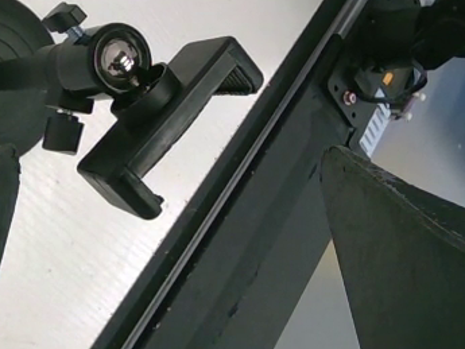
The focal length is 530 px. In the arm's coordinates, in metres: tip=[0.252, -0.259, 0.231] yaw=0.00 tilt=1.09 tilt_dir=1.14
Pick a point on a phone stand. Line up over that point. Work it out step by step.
Phone stand: at (43, 72)
Going straight down, the gripper lands at: (58, 147)
Error right in the image ≈ 0.000 m
Error up in the image ≈ 0.030 m
Image right, in the arm's axes = (cos(yaw), sin(yaw)) = (cos(0.00), sin(0.00)) = (1.000, 0.000)
Image up, in the arm's axes = (-sin(yaw), cos(yaw)) = (0.000, 1.000)
Move = error right · image right + error up · image up = 0.000 · (1.000, 0.000) + 0.030 · (0.000, 1.000) = (0.000, 0.030) m
Goal = tip + move = (0.252, -0.259) + (0.000, 0.030) = (0.252, -0.229) m
Length of the move = √(0.000² + 0.030²) = 0.030 m
Lined up already (within 0.02 m)? 0.030 ≥ 0.02, so no
